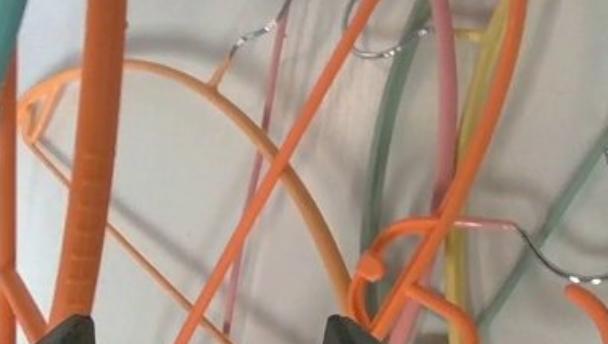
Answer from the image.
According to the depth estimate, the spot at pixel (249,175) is 410 millimetres from the camera.
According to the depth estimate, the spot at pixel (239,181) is 413 millimetres from the camera.
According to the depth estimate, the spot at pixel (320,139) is 388 millimetres from the camera.
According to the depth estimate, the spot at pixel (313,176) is 386 millimetres from the camera.
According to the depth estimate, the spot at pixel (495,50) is 335 millimetres from the camera.
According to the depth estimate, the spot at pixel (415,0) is 374 millimetres from the camera.
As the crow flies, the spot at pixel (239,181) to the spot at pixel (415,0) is 137 millimetres.
